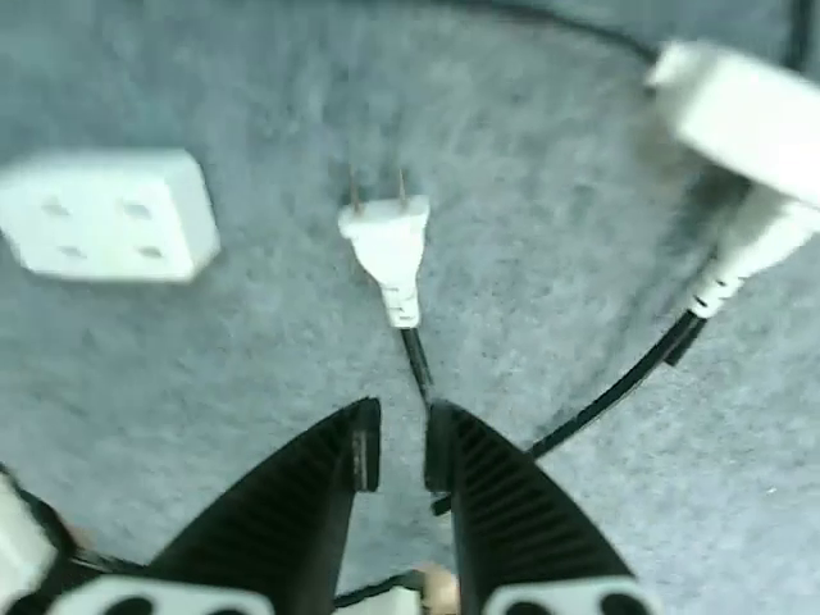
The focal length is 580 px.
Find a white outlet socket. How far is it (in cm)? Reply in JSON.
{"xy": [121, 214], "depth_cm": 14.1}
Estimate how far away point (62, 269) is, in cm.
15.0
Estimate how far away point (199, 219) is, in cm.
15.8
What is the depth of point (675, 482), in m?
0.219
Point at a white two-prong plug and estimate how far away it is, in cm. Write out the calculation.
Pixel: (382, 229)
Edges: (353, 246), (423, 252)
Size in the image = √((423 - 353)² + (252 - 246)²) = 70 px
Real size ≈ 1.9 cm
Depth = focal length · real size / size in the image = 580 · 1.9 / 70 = 15.7 cm
